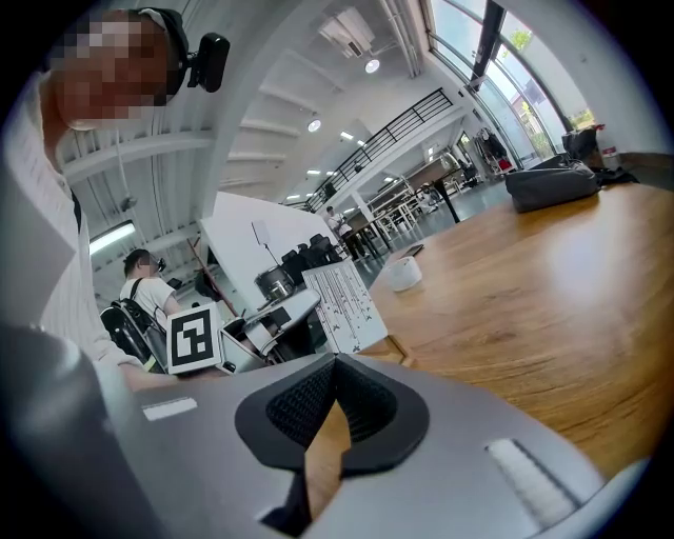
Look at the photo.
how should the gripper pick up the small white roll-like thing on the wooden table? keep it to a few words grip its sides gently
Depth reading at pixel (228, 182), in m? Depth: 5.00 m.
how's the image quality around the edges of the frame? the corners are dark and the edges look stretched by the wide fisheye lens.
What's the spatial distance between the card @ (342, 303) and pixel (293, 224), in m? 4.48 m or so.
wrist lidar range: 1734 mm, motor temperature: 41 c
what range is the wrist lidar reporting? the wrist lidar is reading 1734 mm.
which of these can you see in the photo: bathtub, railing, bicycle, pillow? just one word railing
